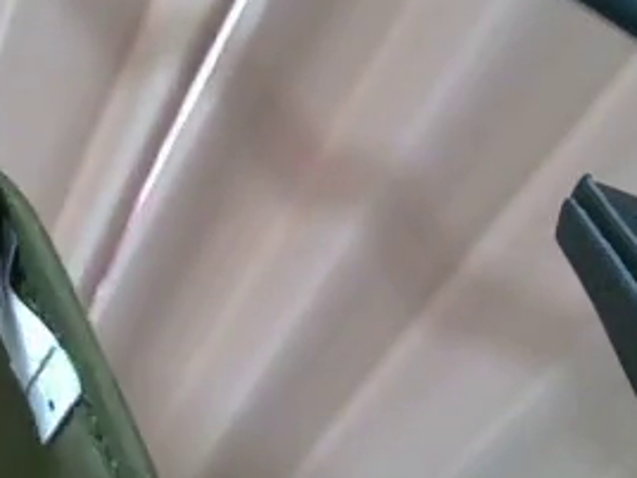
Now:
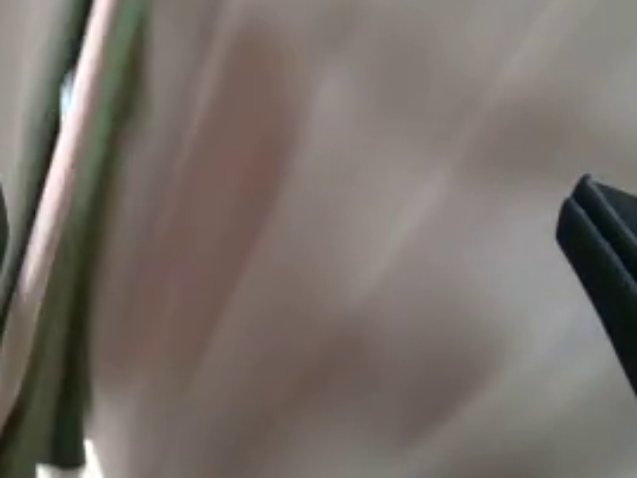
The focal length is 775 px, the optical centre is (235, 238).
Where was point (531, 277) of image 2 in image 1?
out of view
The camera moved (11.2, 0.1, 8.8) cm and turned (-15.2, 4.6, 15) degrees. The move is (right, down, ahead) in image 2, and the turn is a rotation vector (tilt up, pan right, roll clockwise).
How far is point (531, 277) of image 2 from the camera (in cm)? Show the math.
Same point in image 1: out of view, so can't triangulate
Depth by eye ≈ 58.7 cm
